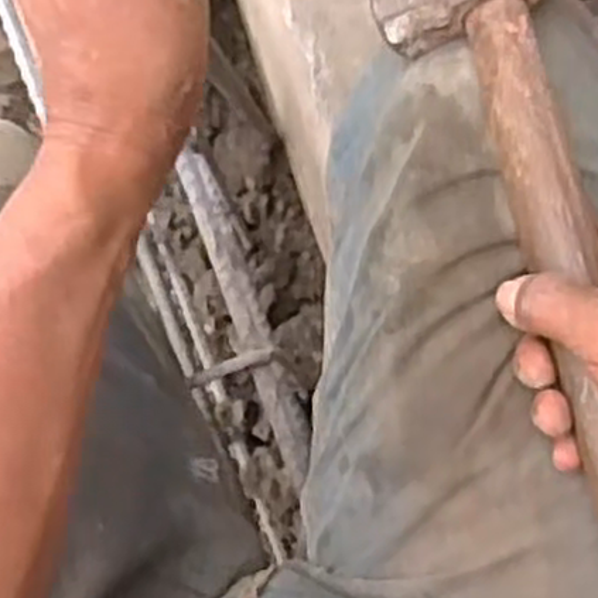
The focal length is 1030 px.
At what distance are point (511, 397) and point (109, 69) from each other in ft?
0.67

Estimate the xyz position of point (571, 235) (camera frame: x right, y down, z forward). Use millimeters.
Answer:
(110, -26, 410)

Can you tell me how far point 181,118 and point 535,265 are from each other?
15.5 centimetres

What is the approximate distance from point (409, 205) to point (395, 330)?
0.06 meters

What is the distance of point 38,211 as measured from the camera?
13.75 inches

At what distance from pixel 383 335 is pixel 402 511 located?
7.7 centimetres

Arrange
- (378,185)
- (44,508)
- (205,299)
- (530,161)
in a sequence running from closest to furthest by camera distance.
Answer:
(44,508), (530,161), (378,185), (205,299)

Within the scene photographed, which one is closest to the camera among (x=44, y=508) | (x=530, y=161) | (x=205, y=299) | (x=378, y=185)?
(x=44, y=508)

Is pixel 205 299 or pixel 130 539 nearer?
pixel 130 539

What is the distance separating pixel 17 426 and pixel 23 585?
5.4 cm

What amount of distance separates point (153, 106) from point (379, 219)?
144mm

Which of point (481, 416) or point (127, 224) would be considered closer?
point (127, 224)

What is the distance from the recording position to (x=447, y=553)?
1.394ft

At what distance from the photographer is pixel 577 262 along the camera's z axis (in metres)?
0.41

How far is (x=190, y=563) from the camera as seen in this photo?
1.561 feet

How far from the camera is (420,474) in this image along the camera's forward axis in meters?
0.43

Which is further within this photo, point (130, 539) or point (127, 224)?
point (130, 539)

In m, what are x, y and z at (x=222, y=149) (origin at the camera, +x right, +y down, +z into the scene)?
(-0.061, -0.123, 0.874)

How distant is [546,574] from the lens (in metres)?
0.41

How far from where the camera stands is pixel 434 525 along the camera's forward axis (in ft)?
1.41

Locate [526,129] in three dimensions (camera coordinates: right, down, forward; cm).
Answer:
(9.4, -7.0, 42.4)

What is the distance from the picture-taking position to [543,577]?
40.9 cm

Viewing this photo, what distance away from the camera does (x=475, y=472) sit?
1.390ft
